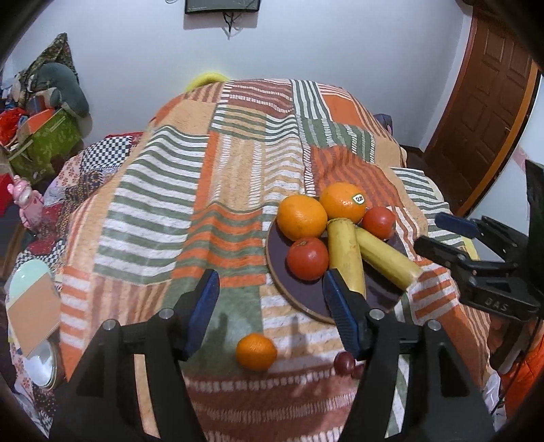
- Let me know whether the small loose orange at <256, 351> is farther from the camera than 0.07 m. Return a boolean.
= True
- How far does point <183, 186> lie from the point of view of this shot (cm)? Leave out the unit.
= 30.3
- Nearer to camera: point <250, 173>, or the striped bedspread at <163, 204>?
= striped bedspread at <163, 204>
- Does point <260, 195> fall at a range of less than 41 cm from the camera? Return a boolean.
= True
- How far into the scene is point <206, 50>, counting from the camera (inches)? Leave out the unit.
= 33.6
